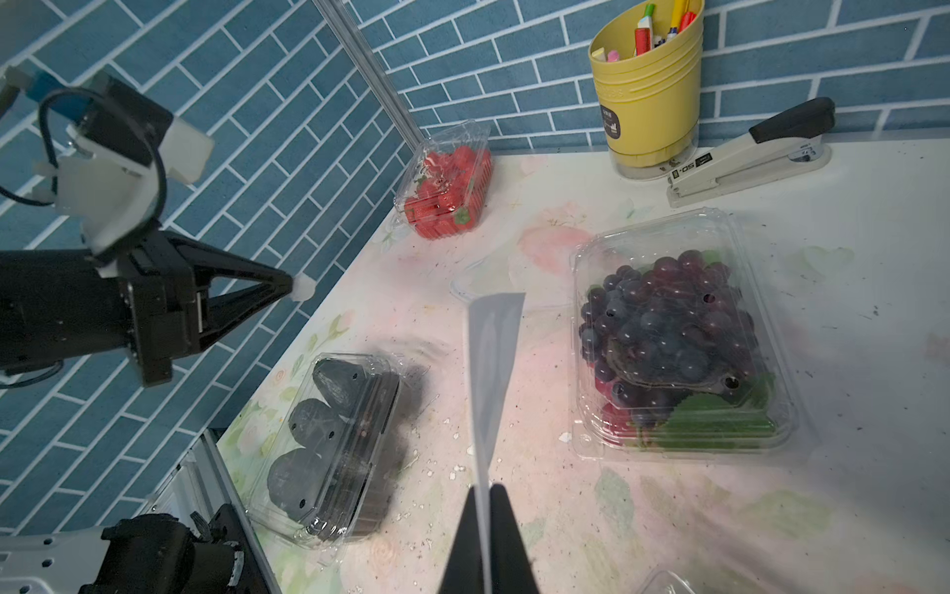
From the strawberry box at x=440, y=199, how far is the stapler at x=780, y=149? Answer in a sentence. My estimate is 0.430 m.
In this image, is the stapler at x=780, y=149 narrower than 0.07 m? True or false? true
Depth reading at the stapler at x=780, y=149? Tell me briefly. About 0.354 m.
